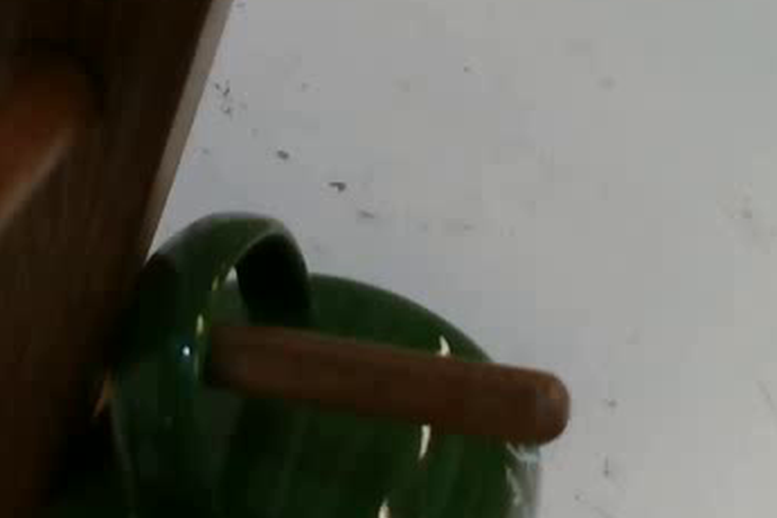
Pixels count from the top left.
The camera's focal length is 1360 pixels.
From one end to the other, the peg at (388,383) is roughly 0.045 m.
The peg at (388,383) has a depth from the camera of 0.162 m.
